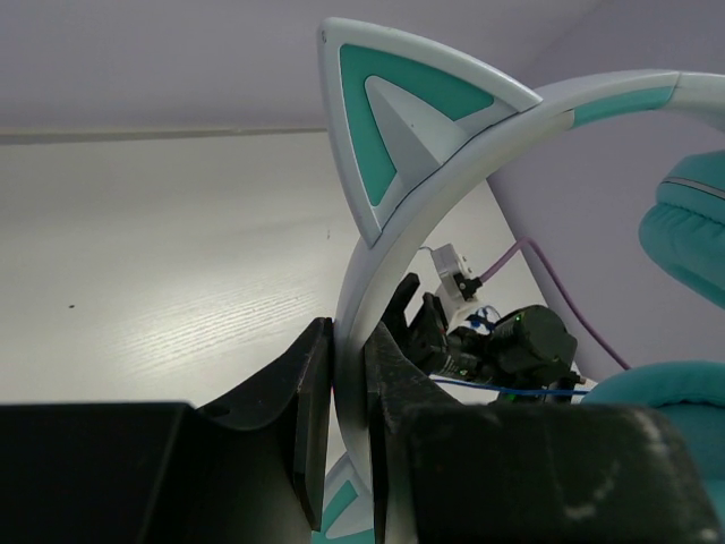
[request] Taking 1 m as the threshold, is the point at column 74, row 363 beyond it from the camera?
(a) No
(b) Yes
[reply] (a)
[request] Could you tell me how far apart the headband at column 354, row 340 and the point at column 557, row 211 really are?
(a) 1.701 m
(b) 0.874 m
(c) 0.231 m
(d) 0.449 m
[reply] (b)
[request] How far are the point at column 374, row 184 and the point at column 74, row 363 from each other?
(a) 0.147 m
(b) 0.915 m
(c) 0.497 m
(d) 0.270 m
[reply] (c)
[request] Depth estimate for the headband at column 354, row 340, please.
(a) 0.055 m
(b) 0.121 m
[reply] (b)
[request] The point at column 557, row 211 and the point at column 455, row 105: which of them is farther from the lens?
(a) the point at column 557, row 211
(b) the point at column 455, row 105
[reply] (a)
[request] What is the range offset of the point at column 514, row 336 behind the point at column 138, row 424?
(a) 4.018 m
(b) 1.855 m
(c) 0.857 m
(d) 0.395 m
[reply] (d)
